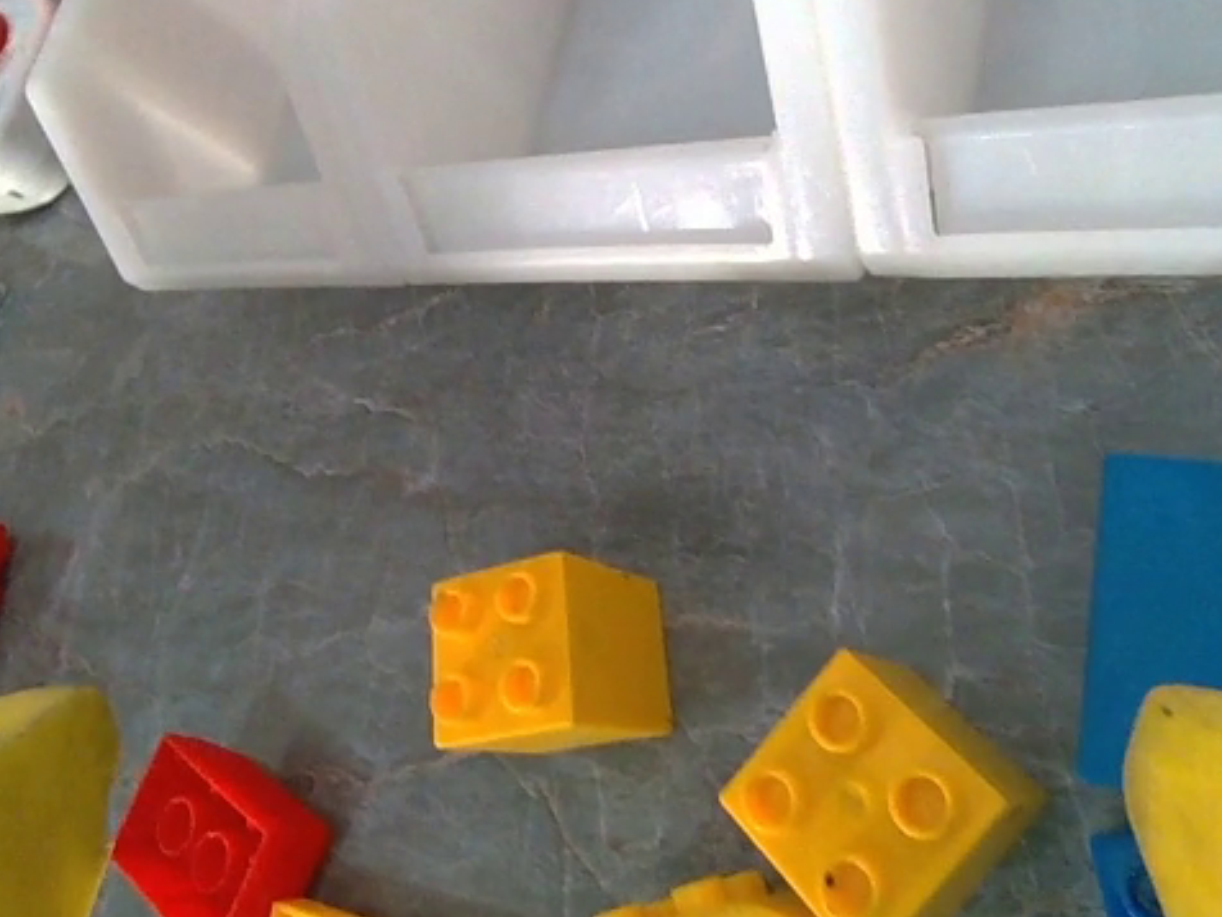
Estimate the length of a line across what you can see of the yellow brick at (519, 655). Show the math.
Real span ≈ 4.8 cm
Opposite edges: (434, 665), (664, 640)
Span in pixels = √((664 - 434)² + (665 - 640)²) = 231 px
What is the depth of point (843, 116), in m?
0.17
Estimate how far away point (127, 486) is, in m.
0.33
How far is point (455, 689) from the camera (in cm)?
18.6
